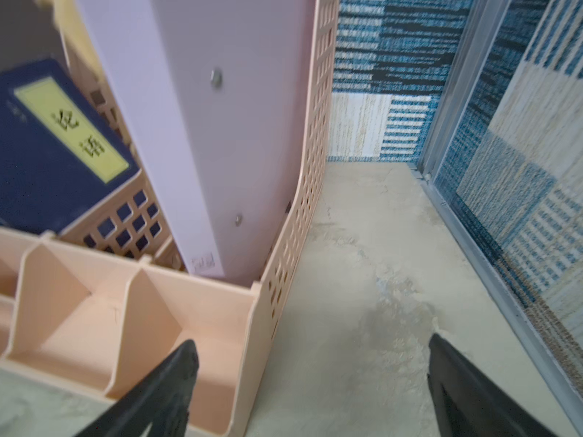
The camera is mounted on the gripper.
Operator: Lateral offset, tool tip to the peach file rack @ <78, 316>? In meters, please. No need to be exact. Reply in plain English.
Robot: The left/right gap between the gripper fingers and the peach file rack @ <78, 316> measures 0.19 m to the left.
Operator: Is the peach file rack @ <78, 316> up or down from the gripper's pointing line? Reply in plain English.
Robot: In the gripper's frame, the vertical direction toward the peach file rack @ <78, 316> is down.
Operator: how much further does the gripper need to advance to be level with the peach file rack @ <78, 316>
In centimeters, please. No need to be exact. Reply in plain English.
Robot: The axial distance from the jaws to the peach file rack @ <78, 316> is 8 cm.
